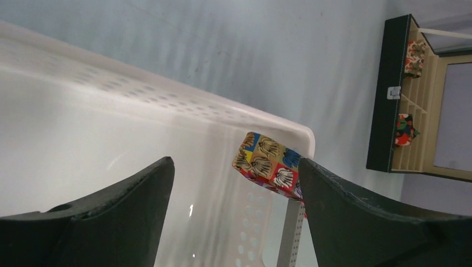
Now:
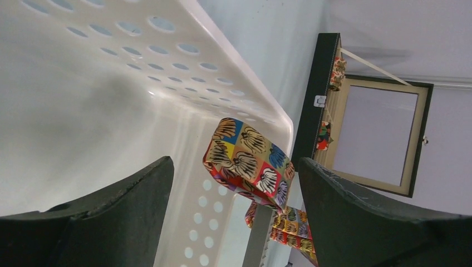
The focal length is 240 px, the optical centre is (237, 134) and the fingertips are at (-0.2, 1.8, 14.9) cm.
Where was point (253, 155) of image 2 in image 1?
[267, 158]
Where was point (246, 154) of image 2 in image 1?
[261, 158]
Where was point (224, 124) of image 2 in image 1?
[247, 137]
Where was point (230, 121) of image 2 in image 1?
[251, 134]
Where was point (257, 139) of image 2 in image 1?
[272, 146]
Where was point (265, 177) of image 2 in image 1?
[280, 175]
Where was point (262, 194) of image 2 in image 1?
[283, 189]
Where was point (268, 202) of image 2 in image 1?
[290, 195]
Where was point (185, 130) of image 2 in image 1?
[231, 143]
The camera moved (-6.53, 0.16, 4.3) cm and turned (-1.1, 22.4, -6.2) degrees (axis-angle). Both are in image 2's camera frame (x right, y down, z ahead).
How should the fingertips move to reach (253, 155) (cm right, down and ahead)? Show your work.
Same point in image 1: (267, 158)
Lens distortion: small
With the camera's turn undone = (267, 158) rotated by (1.1, -22.4, 6.2) degrees = (169, 152)
Parallax in x = 169 - 253 = -84 px
Pixels from centre = 169 - 237 = -68 px
Depth = (focal length * move right - pixels from centre * move ahead) / parallax = (240 * (-6.53) - (-68) * 4.3) / (-84) = (-1567.2 - (-292.4)) / (-84) = -1274.8 / (-84) = 15.2 cm
Right of the camera = (x - centre x) * depth / focal length = (253 - 237) * 15.2 / 240 = 1.0 cm
Down from the camera = (y - centre y) * depth / focal length = (155 - 134) * 15.2 / 240 = 1.3 cm
Offset = (right, down, depth) - fingertips = (1.0, 1.3, 15.2) - (-0.2, 1.8, 14.9) = (1.2, -0.5, 0.3) cm
Between the fingers? yes
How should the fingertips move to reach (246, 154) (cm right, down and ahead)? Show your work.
Same point in image 1: (261, 158)
Lens distortion: small
With the camera's turn undone = (261, 158) rotated by (1.1, -22.4, 6.2) degrees = (163, 151)
Parallax in x = 163 - 246 = -83 px
Pixels from centre = 163 - 237 = -74 px
Depth = (focal length * move right - pixels from centre * move ahead) / parallax = (240 * (-6.53) - (-74) * 4.3) / (-83) = (-1567.2 - (-318.2)) / (-83) = -1249 / (-83) = 15.0 cm
Right of the camera = (x - centre x) * depth / focal length = (246 - 237) * 15.0 / 240 = 0.6 cm
Down from the camera = (y - centre y) * depth / focal length = (154 - 134) * 15.0 / 240 = 1.2 cm
Offset = (right, down, depth) - fingertips = (0.6, 1.2, 15.0) - (-0.2, 1.8, 14.9) = (0.8, -0.6, 0.1) cm
Between the fingers? yes
